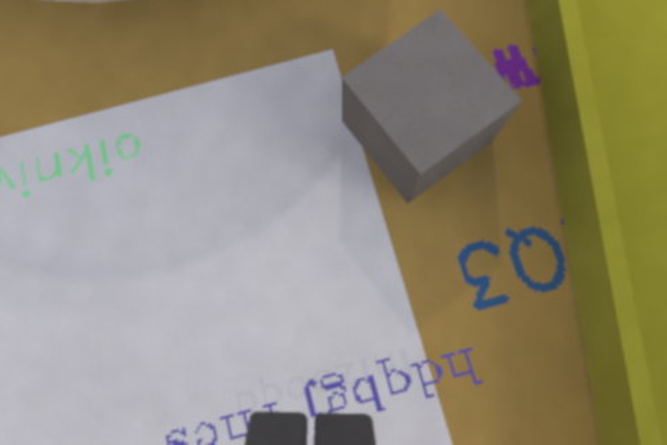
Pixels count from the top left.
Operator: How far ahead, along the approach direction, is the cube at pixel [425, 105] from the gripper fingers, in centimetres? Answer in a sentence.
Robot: The forward offset of the cube at pixel [425, 105] from the gripper's fingertips along the tool axis is 4.2 centimetres.
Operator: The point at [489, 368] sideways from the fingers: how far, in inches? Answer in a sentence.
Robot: The lateral offset of the point at [489, 368] from the gripper fingertips is 1.7 inches right.
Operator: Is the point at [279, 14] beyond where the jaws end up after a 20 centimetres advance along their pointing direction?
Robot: nope
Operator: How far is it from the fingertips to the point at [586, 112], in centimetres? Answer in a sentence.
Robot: Measured at the fingertips, my distance to the point at [586, 112] is 9.6 centimetres.
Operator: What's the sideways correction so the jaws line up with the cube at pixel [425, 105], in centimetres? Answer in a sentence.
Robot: The arm's lateral step to align the jaws with the cube at pixel [425, 105] is 2.5 centimetres right.
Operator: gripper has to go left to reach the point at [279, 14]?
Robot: yep
